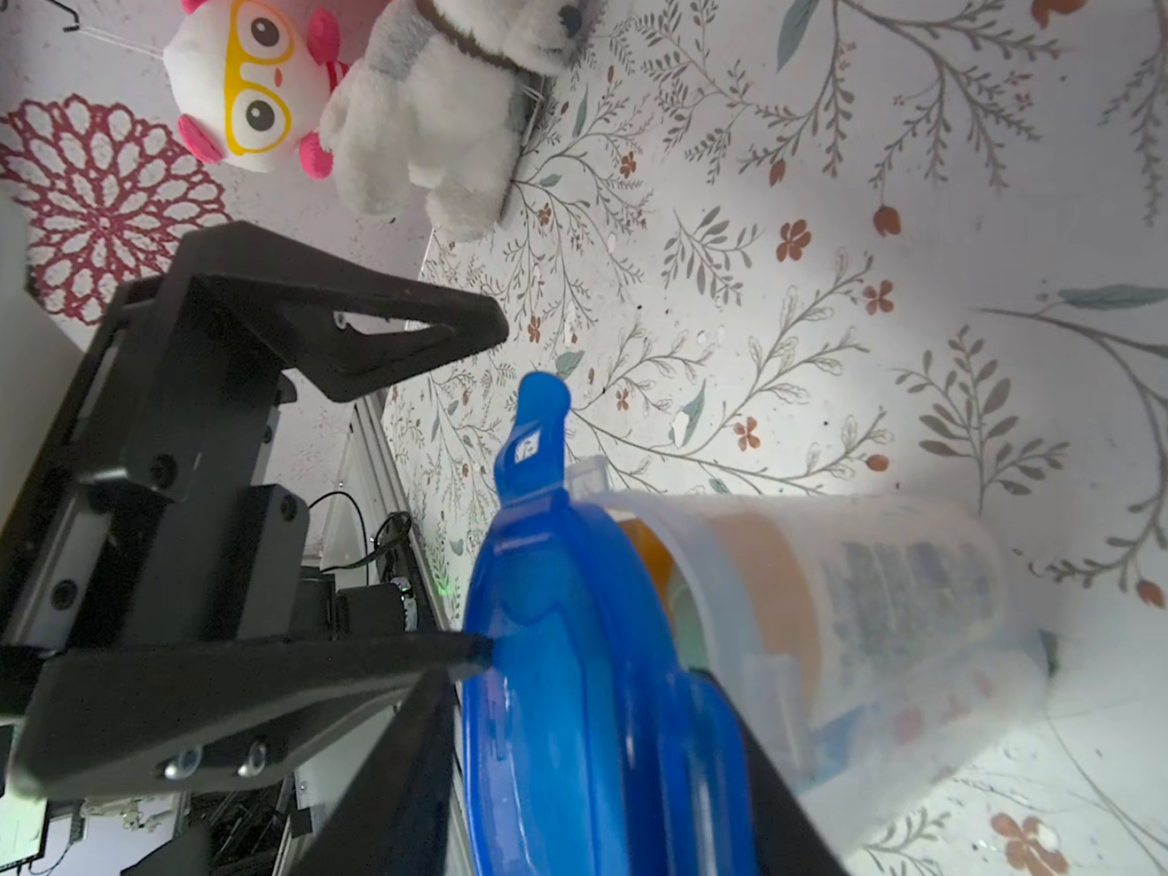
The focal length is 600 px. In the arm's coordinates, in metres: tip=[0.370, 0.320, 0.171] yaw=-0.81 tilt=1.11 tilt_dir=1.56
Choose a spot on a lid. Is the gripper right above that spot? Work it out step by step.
Lid: at (641, 742)
Spot straight below the gripper: (990, 612)
Offset right in the picture ≈ 0.020 m (measured in the arm's xy plane; from this camera angle, the point appears left of the landing spot)
Offset up in the picture ≈ 0.002 m
Picture right, in the arm's axes = (cos(yaw), sin(yaw)) = (cos(-0.81), sin(-0.81)) = (0.689, -0.724)
Picture up, in the arm's axes = (-sin(yaw), cos(yaw)) = (0.724, 0.689)
Move = offset right · picture right + offset up · picture up = 0.020 · (0.689, -0.724) + 0.002 · (0.724, 0.689) = (0.015, -0.013) m
Target = tip + move = (0.370, 0.320) + (0.015, -0.013) = (0.385, 0.307) m
Distance to move = √(0.015² + (-0.013)²) = 0.01985 m
Lined up (within 0.02 m)? 0.01985 < 0.02, so yes
